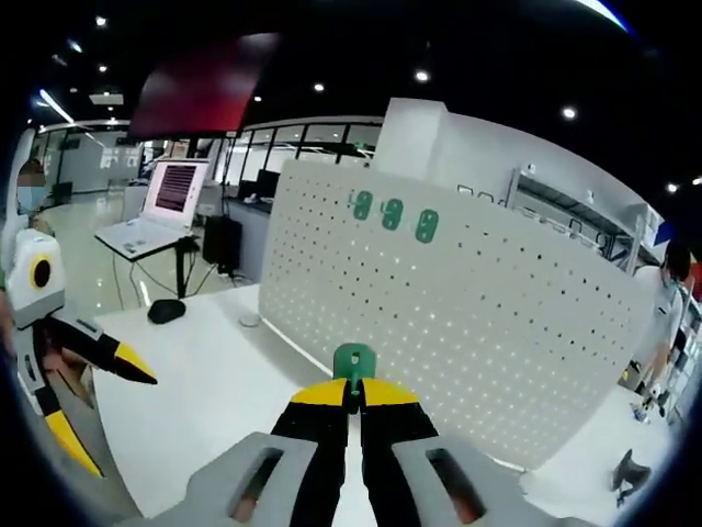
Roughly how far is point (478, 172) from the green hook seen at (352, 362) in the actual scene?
2.774 m
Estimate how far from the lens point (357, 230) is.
0.350 m
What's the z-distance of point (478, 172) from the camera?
2.200 m
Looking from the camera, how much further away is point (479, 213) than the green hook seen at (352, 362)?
0.124 m
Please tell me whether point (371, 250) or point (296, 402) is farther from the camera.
point (371, 250)
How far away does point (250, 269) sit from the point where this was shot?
2.339 m
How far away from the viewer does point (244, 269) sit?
2.396 m
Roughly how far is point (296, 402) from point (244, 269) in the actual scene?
2.619 m
